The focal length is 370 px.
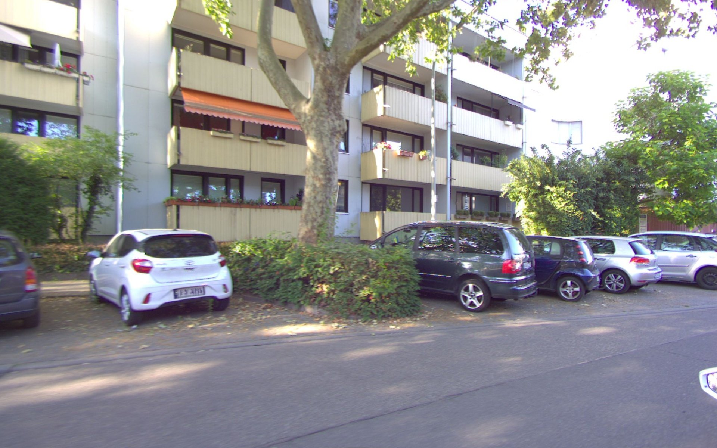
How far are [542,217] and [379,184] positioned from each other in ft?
25.3

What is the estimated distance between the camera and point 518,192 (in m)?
17.5

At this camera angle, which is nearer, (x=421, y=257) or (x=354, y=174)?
(x=421, y=257)

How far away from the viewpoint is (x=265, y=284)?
758 centimetres

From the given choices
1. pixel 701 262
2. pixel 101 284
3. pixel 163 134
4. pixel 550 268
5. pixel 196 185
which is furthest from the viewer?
pixel 196 185

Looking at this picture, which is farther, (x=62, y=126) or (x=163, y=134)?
(x=62, y=126)

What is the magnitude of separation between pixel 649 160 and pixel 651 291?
10622mm

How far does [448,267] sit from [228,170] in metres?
10.2

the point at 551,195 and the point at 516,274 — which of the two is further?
the point at 551,195

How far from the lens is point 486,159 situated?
21465 mm

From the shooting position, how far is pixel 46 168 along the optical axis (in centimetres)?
1219

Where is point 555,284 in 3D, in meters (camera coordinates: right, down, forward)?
(4.65, 1.33, 8.78)

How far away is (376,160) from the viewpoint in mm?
16751

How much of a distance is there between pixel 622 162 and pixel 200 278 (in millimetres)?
19037

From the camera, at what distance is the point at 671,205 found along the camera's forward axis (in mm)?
17220

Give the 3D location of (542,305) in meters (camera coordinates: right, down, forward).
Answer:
(3.98, 1.68, 8.07)

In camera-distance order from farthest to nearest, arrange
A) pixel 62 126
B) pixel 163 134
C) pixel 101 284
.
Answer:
pixel 62 126 → pixel 163 134 → pixel 101 284

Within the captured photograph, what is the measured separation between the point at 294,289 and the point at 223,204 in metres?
8.34

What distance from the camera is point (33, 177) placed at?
10.9 meters

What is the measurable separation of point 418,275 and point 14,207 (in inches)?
439

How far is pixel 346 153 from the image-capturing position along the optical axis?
17602 mm

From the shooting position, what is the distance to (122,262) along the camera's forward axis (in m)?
6.19

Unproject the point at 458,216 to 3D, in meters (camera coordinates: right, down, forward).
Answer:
(5.14, -0.52, 19.42)
